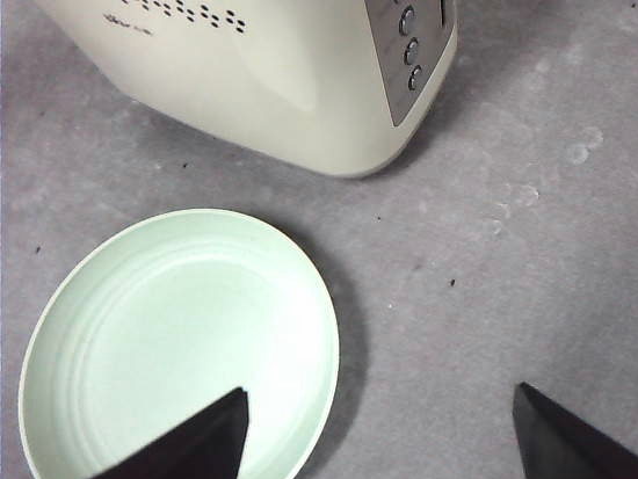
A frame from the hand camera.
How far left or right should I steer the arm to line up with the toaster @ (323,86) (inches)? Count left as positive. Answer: 1
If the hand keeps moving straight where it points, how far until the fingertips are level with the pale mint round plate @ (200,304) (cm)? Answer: 21
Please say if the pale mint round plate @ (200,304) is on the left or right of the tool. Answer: left
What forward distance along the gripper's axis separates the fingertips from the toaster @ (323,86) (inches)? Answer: 7
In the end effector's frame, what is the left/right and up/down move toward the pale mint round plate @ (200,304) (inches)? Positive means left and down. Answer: 5, 3
